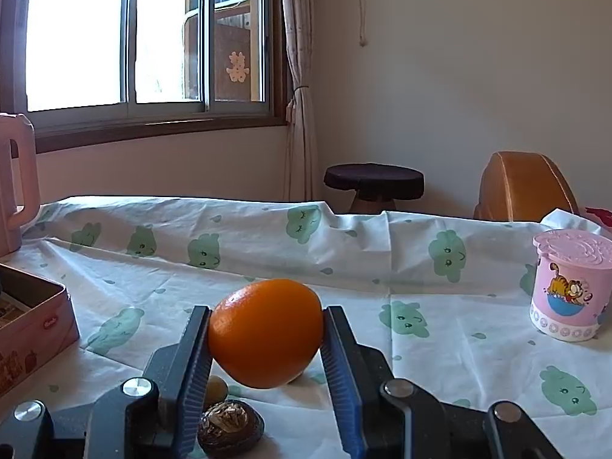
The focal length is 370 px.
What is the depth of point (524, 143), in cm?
189.0
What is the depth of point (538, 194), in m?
1.004
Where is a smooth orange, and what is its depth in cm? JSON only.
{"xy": [265, 341], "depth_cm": 10.1}
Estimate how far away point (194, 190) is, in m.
1.841
